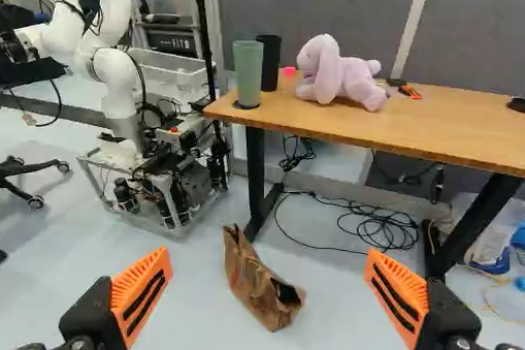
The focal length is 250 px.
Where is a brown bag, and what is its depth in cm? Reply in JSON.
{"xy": [265, 284], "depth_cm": 81.7}
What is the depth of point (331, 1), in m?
0.951
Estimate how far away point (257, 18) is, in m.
1.063
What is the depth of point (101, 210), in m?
1.454
